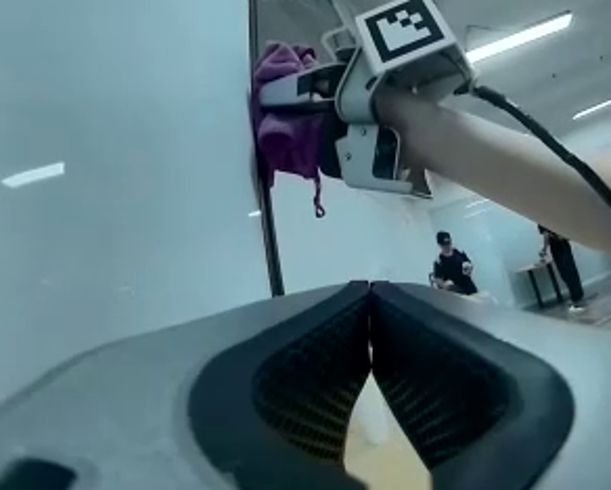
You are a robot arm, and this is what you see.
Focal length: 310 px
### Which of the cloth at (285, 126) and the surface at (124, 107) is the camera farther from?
cloth at (285, 126)

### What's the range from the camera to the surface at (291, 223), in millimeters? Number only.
1725

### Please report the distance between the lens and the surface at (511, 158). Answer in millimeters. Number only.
203

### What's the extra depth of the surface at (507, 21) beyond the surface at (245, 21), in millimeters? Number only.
2184

